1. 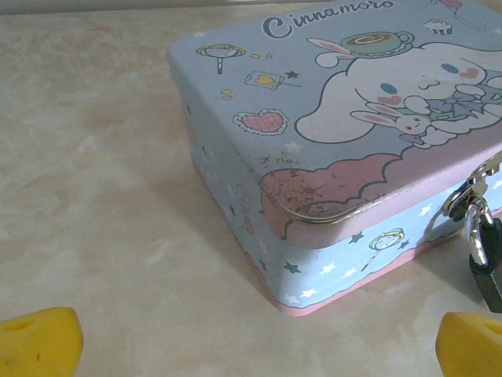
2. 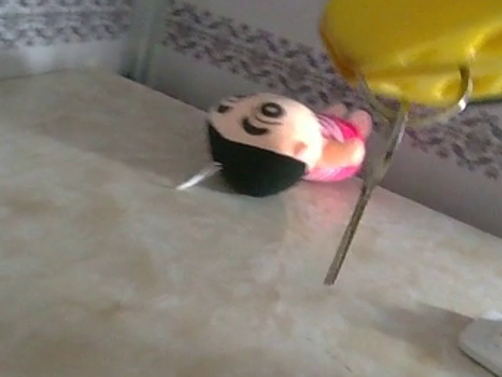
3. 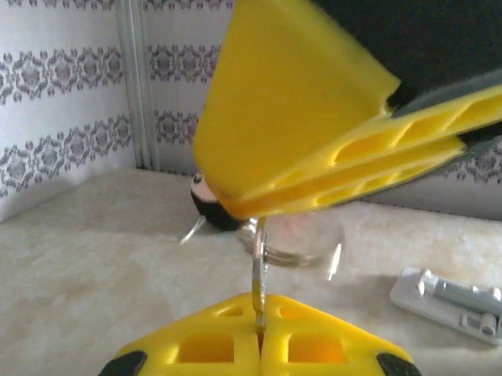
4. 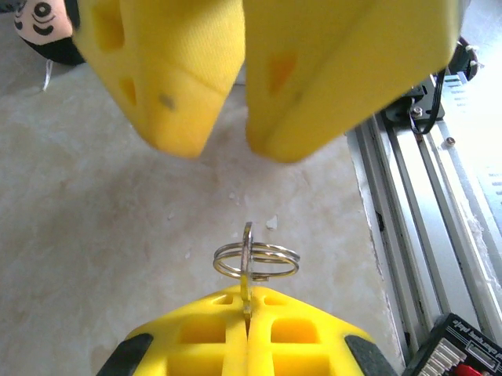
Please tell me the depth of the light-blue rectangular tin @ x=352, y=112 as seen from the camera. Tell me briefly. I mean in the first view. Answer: That's 0.138 meters.
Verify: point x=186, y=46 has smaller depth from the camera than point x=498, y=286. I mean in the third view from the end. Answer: No.
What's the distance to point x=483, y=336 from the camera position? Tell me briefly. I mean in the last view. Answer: 0.255 meters or so.
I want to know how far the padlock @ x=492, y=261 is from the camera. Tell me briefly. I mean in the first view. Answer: Close to 0.148 meters.
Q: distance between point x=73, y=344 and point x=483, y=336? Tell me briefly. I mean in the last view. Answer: Around 0.374 meters.
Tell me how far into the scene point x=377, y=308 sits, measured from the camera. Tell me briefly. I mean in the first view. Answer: 0.162 meters.
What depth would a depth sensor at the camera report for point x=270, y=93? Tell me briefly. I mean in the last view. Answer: That's 0.047 meters.
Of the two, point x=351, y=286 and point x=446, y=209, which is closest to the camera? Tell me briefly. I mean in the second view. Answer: Point x=351, y=286 is closer.
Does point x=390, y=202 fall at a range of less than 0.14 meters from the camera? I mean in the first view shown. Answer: Yes.
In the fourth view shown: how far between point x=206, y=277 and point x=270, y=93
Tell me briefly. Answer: That's roughly 0.294 meters.
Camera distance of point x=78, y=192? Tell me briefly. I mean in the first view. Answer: Close to 0.213 meters.
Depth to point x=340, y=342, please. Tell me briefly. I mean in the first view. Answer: Close to 0.152 meters.
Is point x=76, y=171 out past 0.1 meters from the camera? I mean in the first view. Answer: Yes.
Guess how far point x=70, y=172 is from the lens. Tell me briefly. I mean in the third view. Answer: 0.664 meters from the camera.
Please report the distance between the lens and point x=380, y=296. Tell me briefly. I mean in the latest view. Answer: Estimated at 0.294 meters.
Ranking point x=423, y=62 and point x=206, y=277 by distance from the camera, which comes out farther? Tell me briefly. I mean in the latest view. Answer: I think point x=206, y=277.
